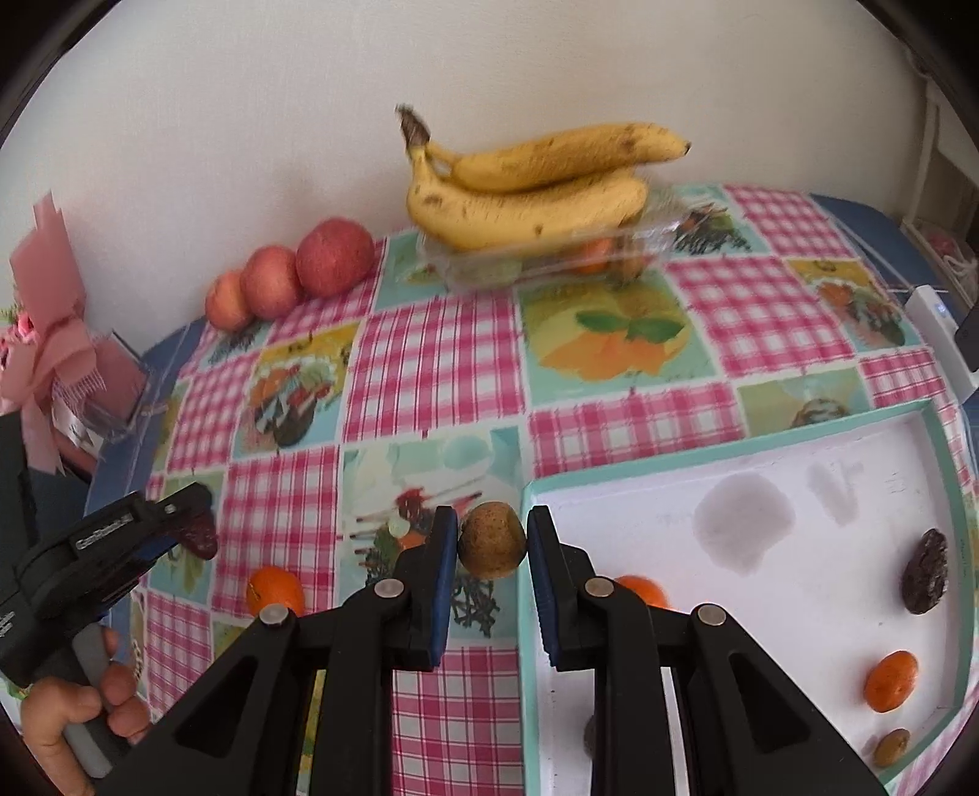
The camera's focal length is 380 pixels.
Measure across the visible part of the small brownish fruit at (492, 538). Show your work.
Physical size ≈ 2.6 cm
Edge pixels: (492, 501), (492, 579)
Size in the image = 579 - 501 = 78 px
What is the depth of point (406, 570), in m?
0.086
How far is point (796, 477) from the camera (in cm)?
15.5
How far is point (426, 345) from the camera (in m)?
0.260
